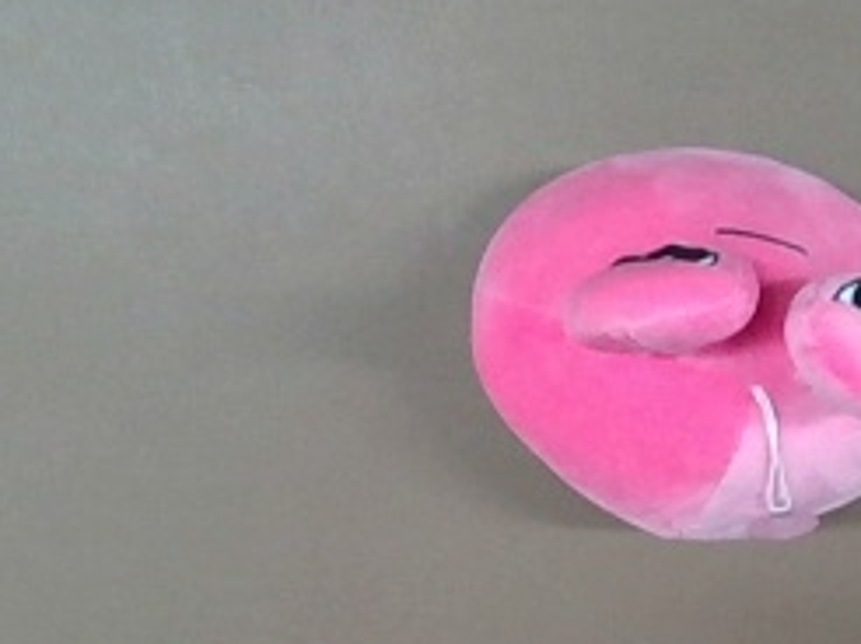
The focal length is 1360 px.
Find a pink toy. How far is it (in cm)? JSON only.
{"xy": [712, 337], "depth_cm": 42.8}
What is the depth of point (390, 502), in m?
0.61
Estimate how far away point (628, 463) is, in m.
0.49
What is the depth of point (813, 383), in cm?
44.1
